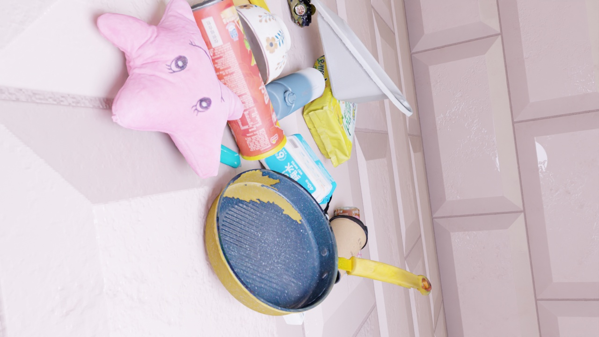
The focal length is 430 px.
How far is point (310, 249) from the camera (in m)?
0.56
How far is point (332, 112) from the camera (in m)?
0.93
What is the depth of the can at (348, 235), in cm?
96.5
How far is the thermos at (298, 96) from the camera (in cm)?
75.6
